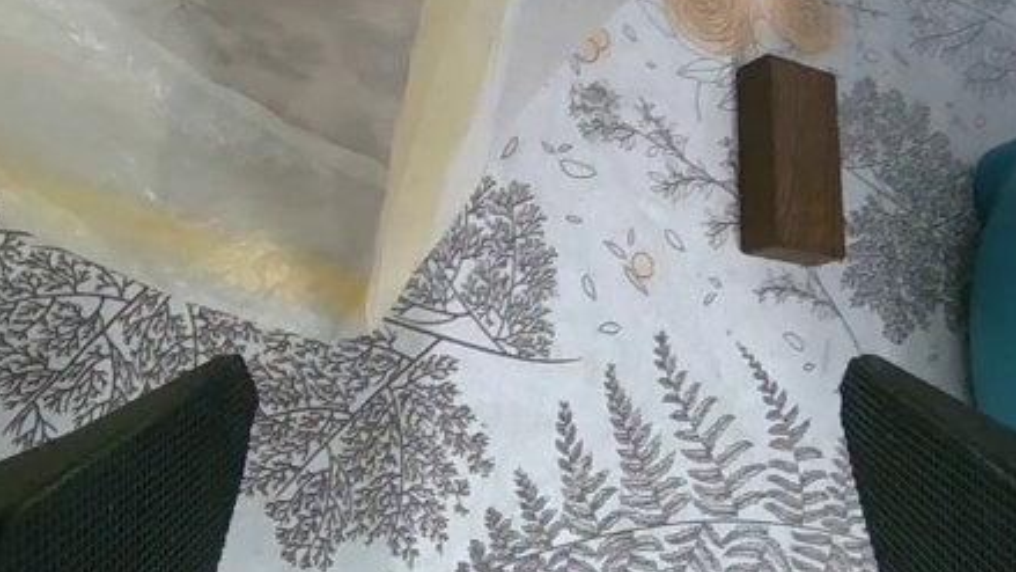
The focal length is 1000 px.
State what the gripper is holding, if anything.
Nothing; its jaws are open.
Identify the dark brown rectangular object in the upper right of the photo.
It looks like a block of wood.
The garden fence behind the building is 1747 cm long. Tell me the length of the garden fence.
The garden fence is 1747 cm long.
will need to grip the small brown block at [790, 158], how wide is it
Answer in inches. Reply in plain English.
I'd say 1.3 inches.
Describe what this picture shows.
Two dark, textured gripper jaws are open above a white surface printed with ferns and branches, with a brown wooden block, a translucent plastic-like item with yellowish edges, and part of a teal object in view.
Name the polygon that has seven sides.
A polygon with seven sides is called a heptagon.
